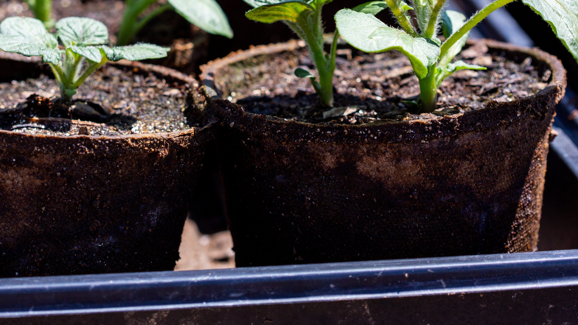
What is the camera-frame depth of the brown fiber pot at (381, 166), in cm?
91.7
